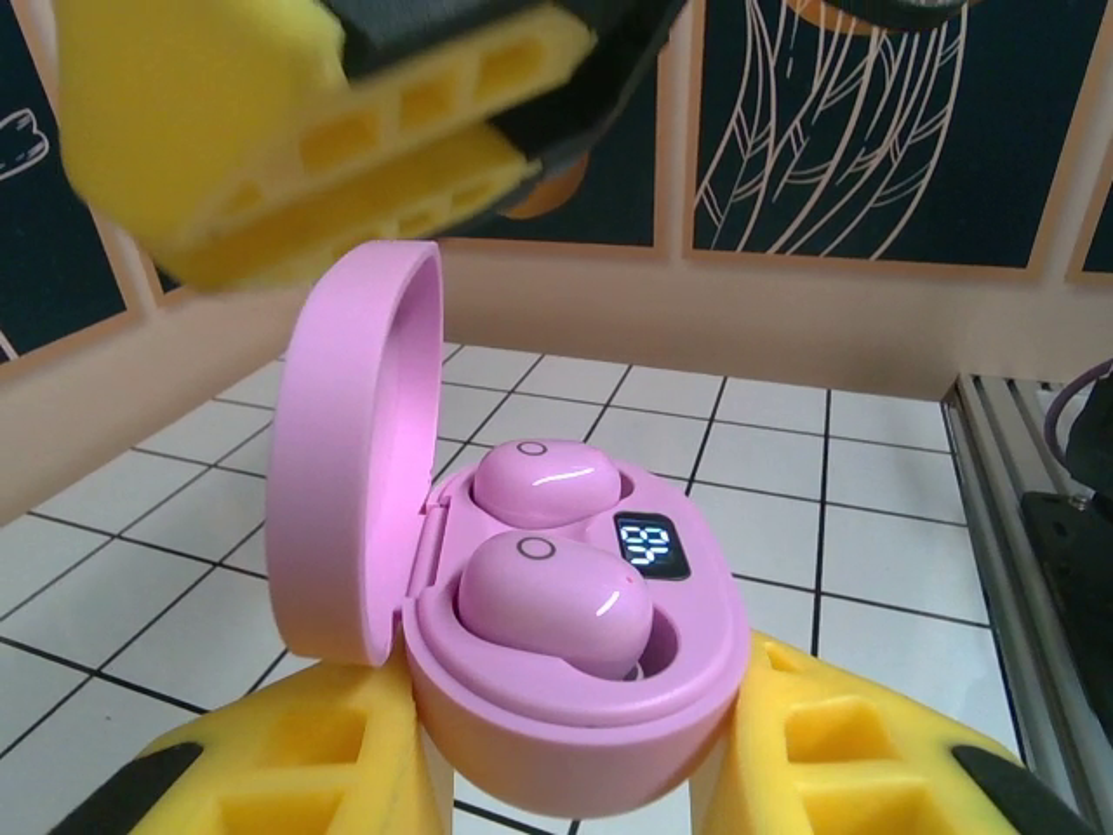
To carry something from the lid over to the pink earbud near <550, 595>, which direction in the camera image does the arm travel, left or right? right
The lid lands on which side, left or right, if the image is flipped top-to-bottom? left
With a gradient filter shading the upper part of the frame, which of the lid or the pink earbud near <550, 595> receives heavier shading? the lid
